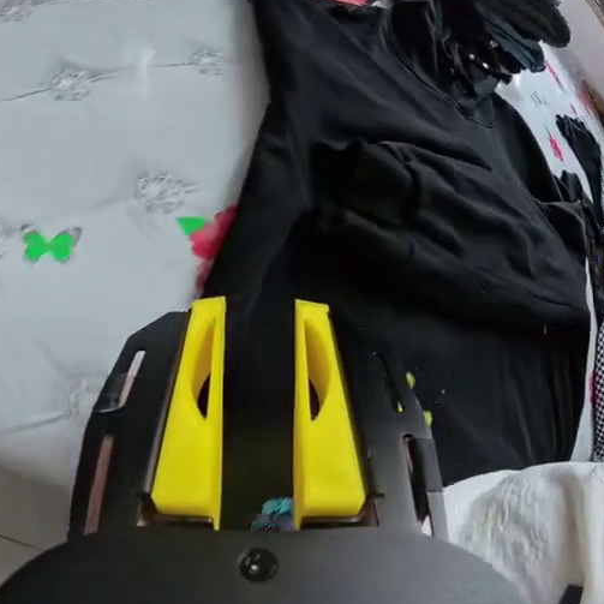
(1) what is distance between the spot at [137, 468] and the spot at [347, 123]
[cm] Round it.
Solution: 34 centimeters.
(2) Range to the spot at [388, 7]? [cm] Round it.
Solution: 41 centimeters.
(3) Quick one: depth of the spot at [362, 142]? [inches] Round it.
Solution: 11 inches.
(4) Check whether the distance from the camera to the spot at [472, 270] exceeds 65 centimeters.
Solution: No.
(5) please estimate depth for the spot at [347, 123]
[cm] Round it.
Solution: 31 centimeters.
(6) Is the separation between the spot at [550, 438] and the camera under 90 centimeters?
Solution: Yes.
